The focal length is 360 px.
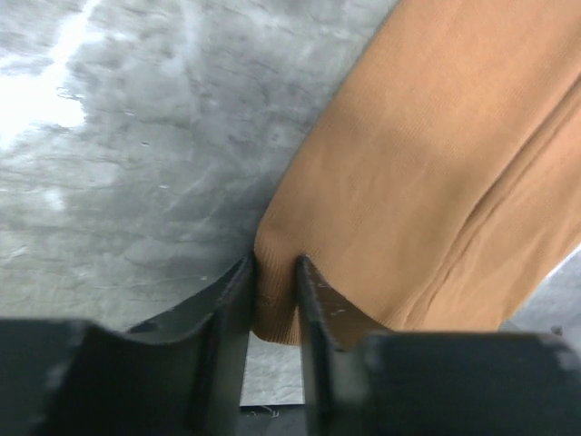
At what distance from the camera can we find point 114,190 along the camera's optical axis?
4.73 inches

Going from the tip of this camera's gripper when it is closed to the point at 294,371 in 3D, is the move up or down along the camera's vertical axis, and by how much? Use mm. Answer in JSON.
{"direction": "down", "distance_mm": 66}

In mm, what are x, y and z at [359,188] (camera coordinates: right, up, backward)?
(30, 13, -150)

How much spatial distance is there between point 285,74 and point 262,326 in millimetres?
106

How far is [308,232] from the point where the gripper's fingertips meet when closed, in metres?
0.019

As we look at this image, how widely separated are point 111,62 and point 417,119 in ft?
0.367

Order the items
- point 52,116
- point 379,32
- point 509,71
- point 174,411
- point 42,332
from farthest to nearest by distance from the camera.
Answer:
point 509,71
point 379,32
point 52,116
point 174,411
point 42,332

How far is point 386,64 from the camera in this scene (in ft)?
0.425

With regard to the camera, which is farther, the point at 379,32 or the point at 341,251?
the point at 341,251

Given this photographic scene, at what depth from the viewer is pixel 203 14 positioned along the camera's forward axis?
0.345 feet

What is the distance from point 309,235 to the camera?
151mm

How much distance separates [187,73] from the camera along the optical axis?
0.364 feet

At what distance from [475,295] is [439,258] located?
0.169 ft

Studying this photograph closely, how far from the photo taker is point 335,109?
0.432 ft

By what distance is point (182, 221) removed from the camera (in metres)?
0.133

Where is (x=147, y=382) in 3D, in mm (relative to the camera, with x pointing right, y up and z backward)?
(-21, -24, -53)

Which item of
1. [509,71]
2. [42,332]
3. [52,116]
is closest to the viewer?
[42,332]

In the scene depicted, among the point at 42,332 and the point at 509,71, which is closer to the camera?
the point at 42,332

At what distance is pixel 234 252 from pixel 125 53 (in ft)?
0.265

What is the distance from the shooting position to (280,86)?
0.402ft

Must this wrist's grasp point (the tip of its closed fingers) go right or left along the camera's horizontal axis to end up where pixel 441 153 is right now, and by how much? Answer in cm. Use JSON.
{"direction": "right", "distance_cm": 7.2}

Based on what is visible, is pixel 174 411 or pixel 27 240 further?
pixel 27 240

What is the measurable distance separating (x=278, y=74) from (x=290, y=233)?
0.203 feet

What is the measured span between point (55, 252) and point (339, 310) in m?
0.101

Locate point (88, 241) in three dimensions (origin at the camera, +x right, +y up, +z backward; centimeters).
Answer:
(-7.1, -0.7, -12.5)

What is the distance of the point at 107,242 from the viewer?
5.02 inches

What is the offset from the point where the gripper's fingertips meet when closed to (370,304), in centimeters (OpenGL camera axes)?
(4.7, -2.5, -3.0)
